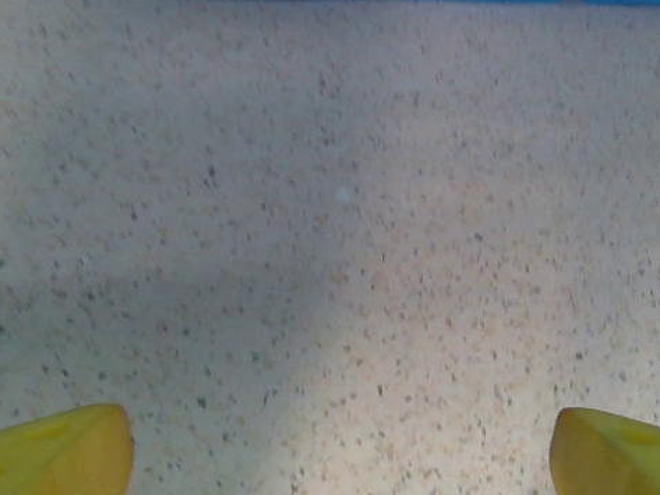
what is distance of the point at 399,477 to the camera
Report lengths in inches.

approx. 8.5 inches

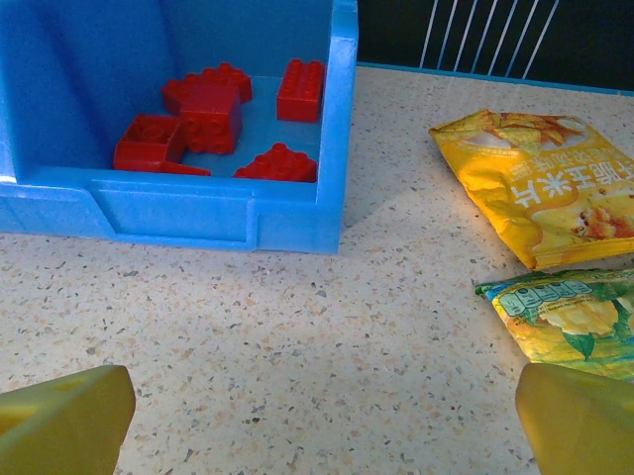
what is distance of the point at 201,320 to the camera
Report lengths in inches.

approx. 7.4 inches

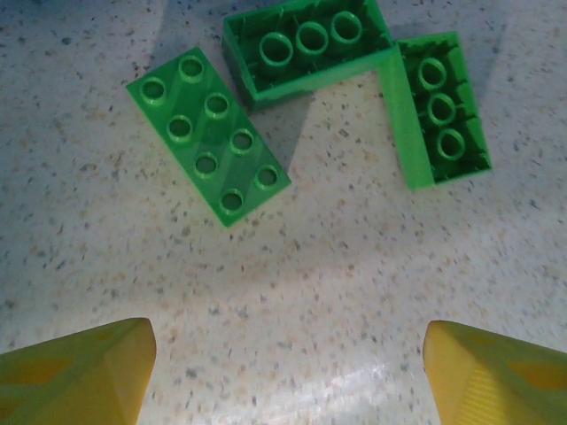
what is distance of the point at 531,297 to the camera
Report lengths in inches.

approx. 7.1 inches

